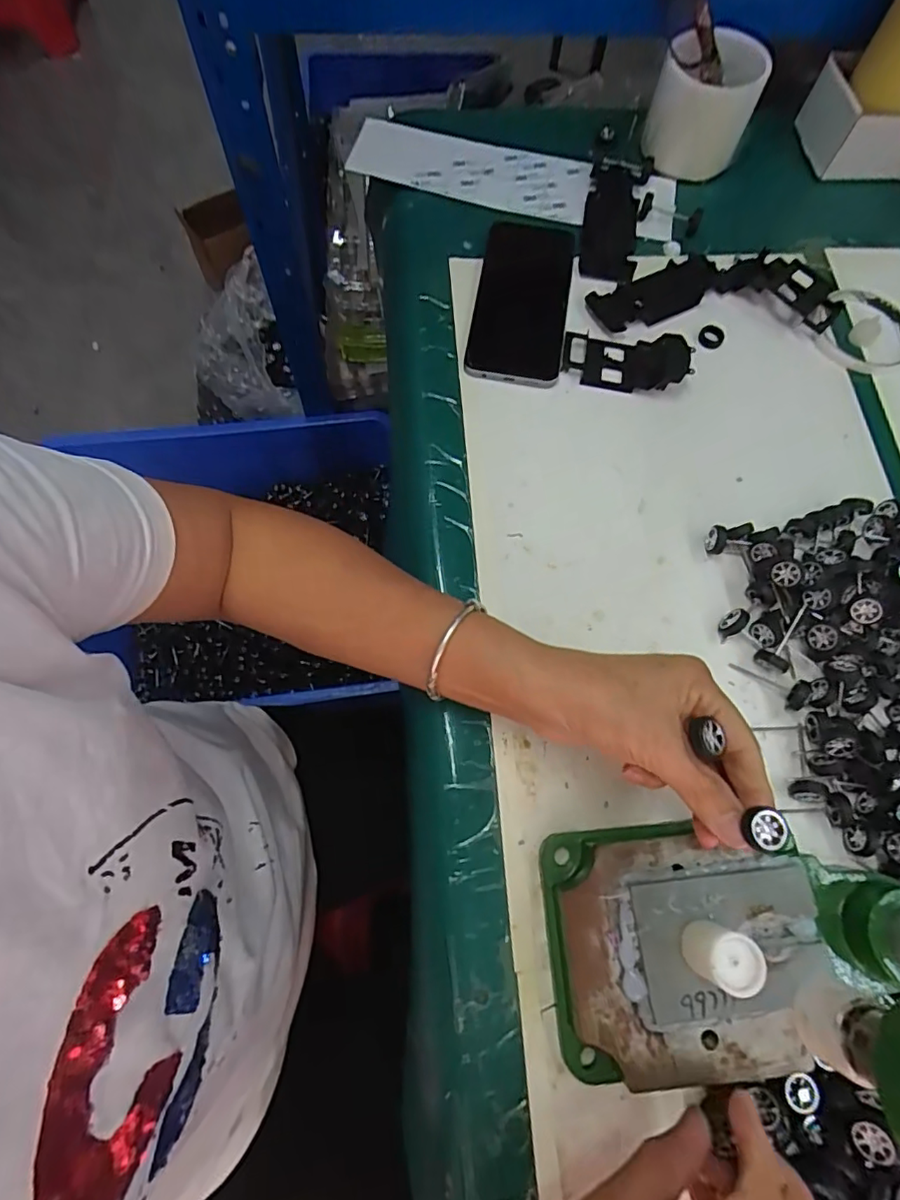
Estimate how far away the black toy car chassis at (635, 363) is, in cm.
43.9
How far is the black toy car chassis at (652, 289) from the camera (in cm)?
47.0
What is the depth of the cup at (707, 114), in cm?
49.5
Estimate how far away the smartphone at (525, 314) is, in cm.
46.1
